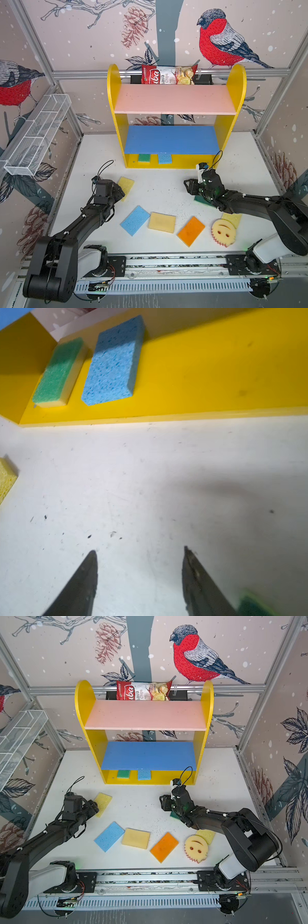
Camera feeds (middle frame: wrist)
The hand-frame displacement from the fingertips to the green sponge at pixel column 254, row 605 is 7.0 cm right, 3.2 cm down and 0.7 cm back.
